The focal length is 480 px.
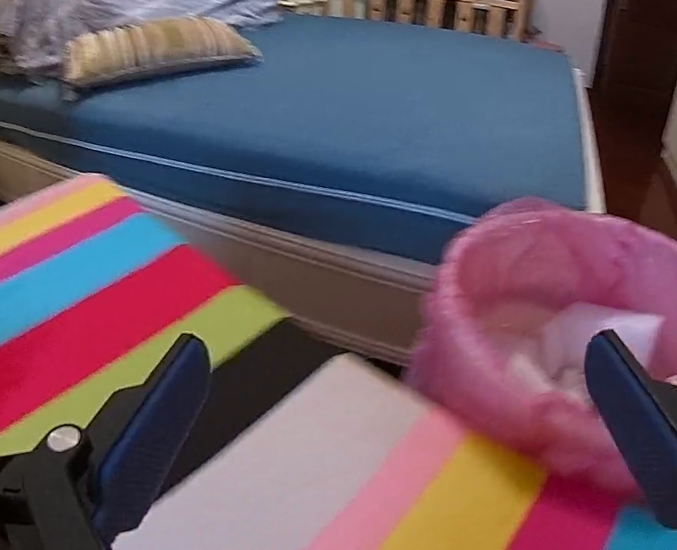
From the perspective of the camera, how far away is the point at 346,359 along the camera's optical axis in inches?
10.39

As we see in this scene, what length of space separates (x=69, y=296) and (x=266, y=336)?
0.474 ft

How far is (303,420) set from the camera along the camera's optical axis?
23.1 cm

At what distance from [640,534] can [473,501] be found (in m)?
0.086

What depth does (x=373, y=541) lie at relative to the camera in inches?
7.07

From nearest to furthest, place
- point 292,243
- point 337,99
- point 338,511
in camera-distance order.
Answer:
point 338,511, point 292,243, point 337,99

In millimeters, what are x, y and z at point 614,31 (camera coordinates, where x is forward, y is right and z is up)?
(2747, 2023, 1772)

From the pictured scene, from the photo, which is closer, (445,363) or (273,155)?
(445,363)

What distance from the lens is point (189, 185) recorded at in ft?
3.051

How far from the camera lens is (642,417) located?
75mm

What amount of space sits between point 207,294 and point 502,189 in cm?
54.9

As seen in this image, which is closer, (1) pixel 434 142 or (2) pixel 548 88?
(1) pixel 434 142

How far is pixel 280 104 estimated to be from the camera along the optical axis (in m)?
0.977

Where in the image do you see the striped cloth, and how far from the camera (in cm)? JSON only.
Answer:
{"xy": [369, 532], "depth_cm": 18.3}

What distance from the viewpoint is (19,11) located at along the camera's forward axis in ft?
3.547

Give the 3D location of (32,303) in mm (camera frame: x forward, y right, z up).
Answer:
(281, -213, -27)

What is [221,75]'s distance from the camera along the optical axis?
1.150 m

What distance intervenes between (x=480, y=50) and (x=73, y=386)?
68.51 inches
